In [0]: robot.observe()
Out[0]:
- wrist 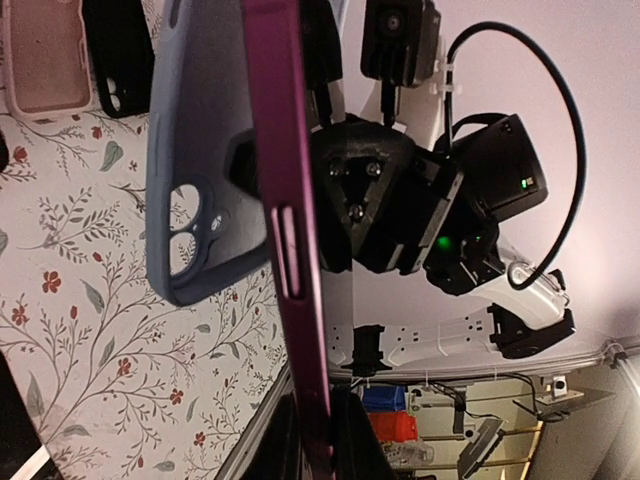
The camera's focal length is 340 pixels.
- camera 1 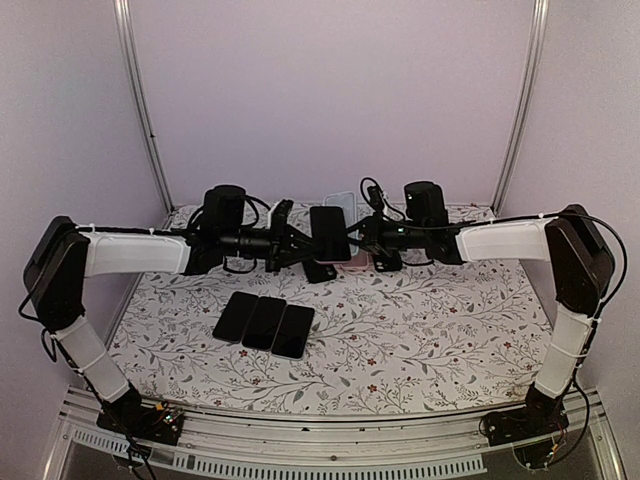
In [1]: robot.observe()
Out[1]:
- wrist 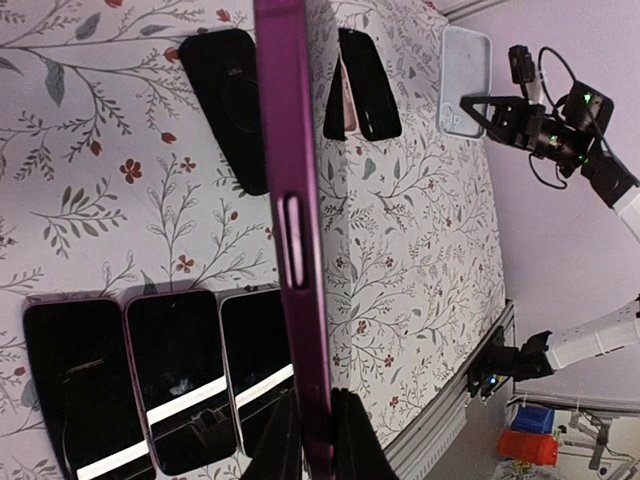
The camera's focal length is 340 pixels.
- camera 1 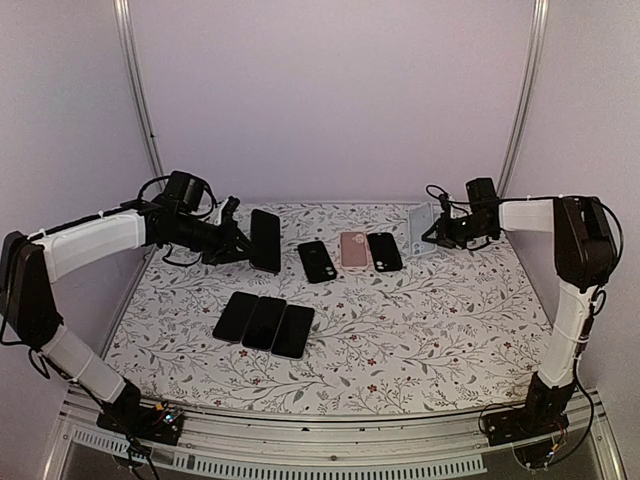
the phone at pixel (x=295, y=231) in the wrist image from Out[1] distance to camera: 59 mm.
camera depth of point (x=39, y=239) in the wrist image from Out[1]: 169 mm.
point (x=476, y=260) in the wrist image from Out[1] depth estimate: 598 mm.
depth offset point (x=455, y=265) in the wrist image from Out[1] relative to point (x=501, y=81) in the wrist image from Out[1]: -122 mm.
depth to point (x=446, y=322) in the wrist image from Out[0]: 493 mm.
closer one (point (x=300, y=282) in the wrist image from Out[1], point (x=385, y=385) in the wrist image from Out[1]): Point (x=300, y=282) in the wrist image from Out[1].
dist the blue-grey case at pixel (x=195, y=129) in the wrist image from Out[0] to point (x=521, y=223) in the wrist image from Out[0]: 723 mm.
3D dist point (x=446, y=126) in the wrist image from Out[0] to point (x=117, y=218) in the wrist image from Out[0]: 261 mm.
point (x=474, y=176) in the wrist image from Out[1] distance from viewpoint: 626 mm.
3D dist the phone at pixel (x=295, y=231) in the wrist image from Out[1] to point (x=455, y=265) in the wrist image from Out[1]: 532 mm.
